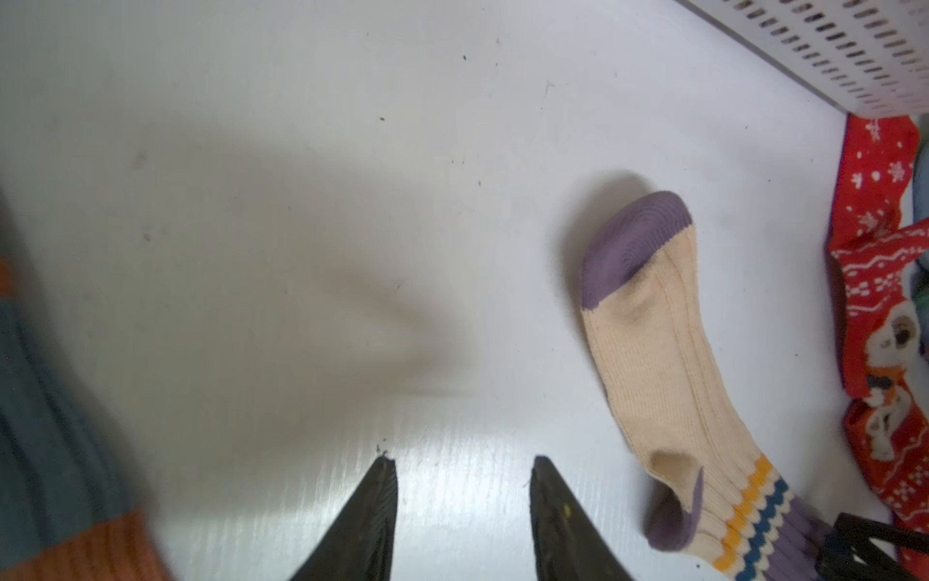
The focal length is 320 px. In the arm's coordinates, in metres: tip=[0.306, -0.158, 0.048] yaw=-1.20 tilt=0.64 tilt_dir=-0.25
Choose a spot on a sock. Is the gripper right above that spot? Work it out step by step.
Sock: pixel (730, 517)
Spot straight below the gripper: (427, 429)
Gap right in the image ≈ 0.180 m
Gap up in the image ≈ -0.071 m
Image right, in the arm's axes = (cos(yaw), sin(yaw)) = (cos(-1.20), sin(-1.20)) = (0.362, -0.932)
Image up, in the arm's axes = (-sin(yaw), cos(yaw)) = (0.932, 0.362)
Move = gap right × image right + gap up × image up = 0.180 × (0.362, -0.932) + (-0.071) × (0.932, 0.362) = (-0.001, -0.193) m
Target = tip + move = (0.306, -0.158) + (-0.001, -0.193) = (0.305, -0.351) m
Distance to move = √((-0.001)² + (-0.193)²) = 0.193 m
Lined up (within 0.02 m)? 0.193 ≥ 0.02, so no
